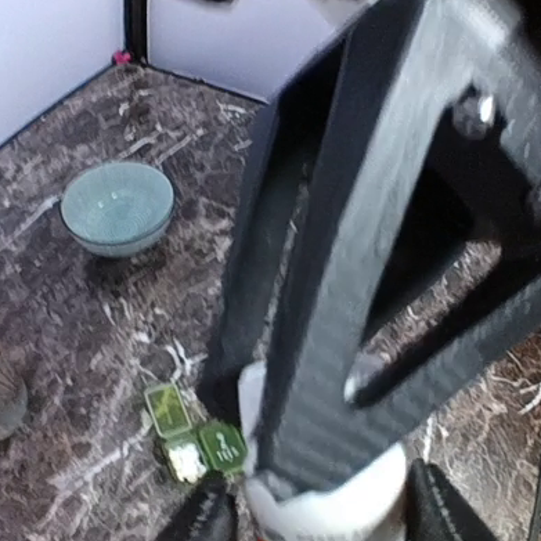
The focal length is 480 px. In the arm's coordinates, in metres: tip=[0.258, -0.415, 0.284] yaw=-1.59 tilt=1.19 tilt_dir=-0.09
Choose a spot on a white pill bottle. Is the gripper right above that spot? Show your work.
White pill bottle: at (346, 526)
Going straight down, the gripper lands at: (323, 488)
Offset right in the image ≈ 0.001 m
Offset up in the image ≈ -0.011 m
Image right, in the arm's axes = (cos(yaw), sin(yaw)) = (cos(-1.59), sin(-1.59)) = (-0.019, -1.000)
Image up, in the arm's axes = (-sin(yaw), cos(yaw)) = (1.000, -0.019)
Move = offset right × image right + offset up × image up = 0.001 × (-0.019, -1.000) + (-0.011) × (1.000, -0.019) = (-0.011, -0.001) m
Target = tip + move = (0.258, -0.415) + (-0.011, -0.001) = (0.247, -0.416) m
Length of the move = √((-0.011)² + (-0.001)²) = 0.011 m
Lined up (within 0.02 m)? 0.011 < 0.02, so yes
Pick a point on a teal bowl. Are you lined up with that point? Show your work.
Teal bowl: at (116, 208)
Going straight down, the gripper lands at: (323, 488)
Offset right in the image ≈ -0.165 m
Offset up in the image ≈ 0.310 m
Image right, in the arm's axes = (cos(yaw), sin(yaw)) = (cos(-1.59), sin(-1.59)) = (-0.019, -1.000)
Image up, in the arm's axes = (-sin(yaw), cos(yaw)) = (1.000, -0.019)
Move = offset right × image right + offset up × image up = -0.165 × (-0.019, -1.000) + 0.310 × (1.000, -0.019) = (0.313, 0.159) m
Target = tip + move = (0.258, -0.415) + (0.313, 0.159) = (0.571, -0.256) m
Length of the move = √(0.313² + 0.159²) = 0.351 m
Lined up (within 0.02 m)? 0.351 ≥ 0.02, so no
